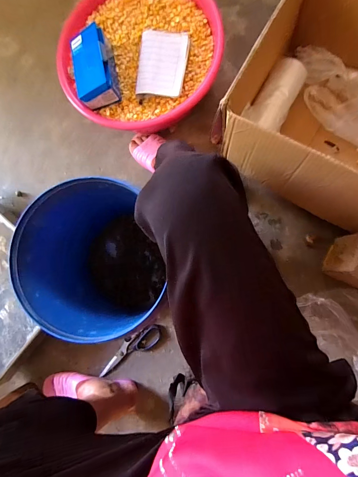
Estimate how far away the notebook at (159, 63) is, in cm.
57.4
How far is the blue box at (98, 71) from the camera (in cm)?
56.8
